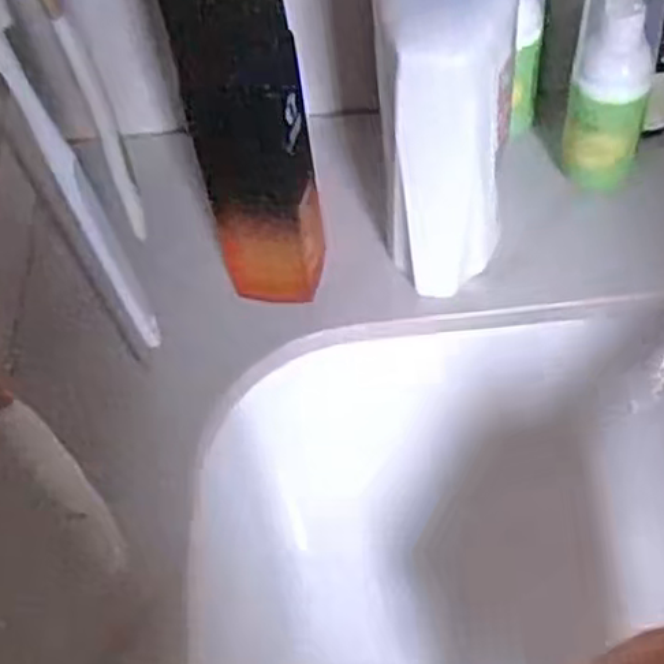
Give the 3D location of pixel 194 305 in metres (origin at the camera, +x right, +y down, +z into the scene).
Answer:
(-0.083, -0.016, 0.582)

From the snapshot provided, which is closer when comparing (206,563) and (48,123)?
(48,123)

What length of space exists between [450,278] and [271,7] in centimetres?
15.2

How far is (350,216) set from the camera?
56.6 cm

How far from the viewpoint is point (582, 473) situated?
47.5 centimetres

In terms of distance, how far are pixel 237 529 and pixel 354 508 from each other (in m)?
0.059

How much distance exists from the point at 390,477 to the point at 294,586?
0.227ft

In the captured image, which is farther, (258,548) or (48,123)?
(258,548)

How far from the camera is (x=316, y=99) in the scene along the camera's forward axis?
50.2 cm

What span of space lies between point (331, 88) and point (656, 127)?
0.166m

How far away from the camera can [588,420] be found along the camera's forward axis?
0.462 m

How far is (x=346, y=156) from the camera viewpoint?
0.534 m

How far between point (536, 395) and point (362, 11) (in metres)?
0.200

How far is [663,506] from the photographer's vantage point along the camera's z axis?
473 millimetres

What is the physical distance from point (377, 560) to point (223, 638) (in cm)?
8.3

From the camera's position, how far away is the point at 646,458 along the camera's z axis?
0.467 meters

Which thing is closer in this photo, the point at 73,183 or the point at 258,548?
the point at 73,183

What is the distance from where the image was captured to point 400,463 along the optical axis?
470 millimetres

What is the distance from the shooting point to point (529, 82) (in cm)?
46.3

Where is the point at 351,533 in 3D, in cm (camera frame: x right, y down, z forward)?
(1.0, 9.8, 47.2)

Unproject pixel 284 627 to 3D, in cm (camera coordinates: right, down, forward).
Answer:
(-2.2, 14.1, 46.3)
